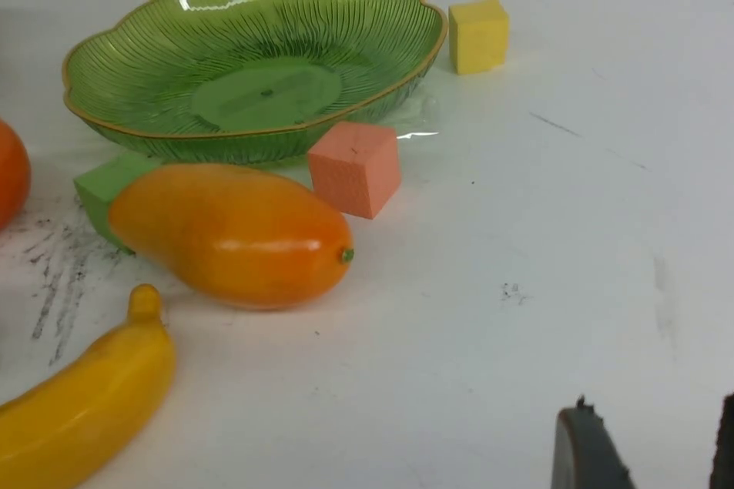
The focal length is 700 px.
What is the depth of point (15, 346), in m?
0.33
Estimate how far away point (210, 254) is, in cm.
28.8
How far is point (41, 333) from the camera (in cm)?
32.9
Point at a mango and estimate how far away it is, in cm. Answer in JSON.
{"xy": [230, 236], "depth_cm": 28.7}
